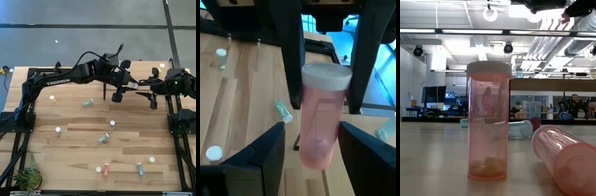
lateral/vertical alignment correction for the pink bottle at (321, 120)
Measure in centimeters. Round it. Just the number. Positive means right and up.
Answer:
+0, +1
